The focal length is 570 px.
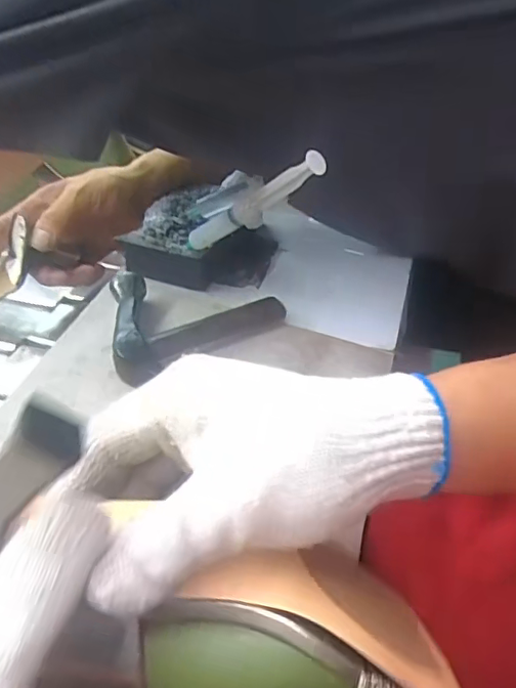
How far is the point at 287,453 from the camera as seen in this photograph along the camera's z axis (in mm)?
223

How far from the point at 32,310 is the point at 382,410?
0.427 metres

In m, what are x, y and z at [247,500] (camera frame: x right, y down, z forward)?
(-0.004, 0.057, 0.208)

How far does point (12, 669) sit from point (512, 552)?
0.414 m

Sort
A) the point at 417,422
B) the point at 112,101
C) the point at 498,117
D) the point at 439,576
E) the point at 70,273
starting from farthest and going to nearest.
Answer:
the point at 70,273 → the point at 439,576 → the point at 498,117 → the point at 112,101 → the point at 417,422

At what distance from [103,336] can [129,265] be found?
0.273 ft

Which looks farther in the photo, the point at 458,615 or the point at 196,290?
the point at 196,290

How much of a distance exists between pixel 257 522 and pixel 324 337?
25.5 centimetres

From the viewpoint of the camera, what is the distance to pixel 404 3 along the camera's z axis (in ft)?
1.050

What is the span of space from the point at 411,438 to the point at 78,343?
30.2 centimetres

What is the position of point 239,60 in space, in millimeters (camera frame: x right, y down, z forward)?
(-10, -157, 324)

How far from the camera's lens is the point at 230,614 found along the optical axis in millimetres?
220

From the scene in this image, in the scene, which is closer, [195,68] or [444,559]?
[195,68]

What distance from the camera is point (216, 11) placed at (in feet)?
0.980

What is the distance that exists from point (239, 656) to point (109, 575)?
6.8cm

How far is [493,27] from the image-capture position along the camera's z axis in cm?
33.4

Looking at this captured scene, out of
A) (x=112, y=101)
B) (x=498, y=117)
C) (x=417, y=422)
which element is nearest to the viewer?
(x=417, y=422)

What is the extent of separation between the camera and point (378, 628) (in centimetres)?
24.0

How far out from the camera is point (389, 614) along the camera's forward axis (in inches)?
10.42

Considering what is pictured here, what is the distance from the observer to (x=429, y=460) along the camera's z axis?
231mm

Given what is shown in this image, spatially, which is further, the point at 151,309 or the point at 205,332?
the point at 151,309

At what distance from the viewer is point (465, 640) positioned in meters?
0.402

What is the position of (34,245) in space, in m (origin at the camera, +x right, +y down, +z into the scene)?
(-0.186, -0.082, 0.492)
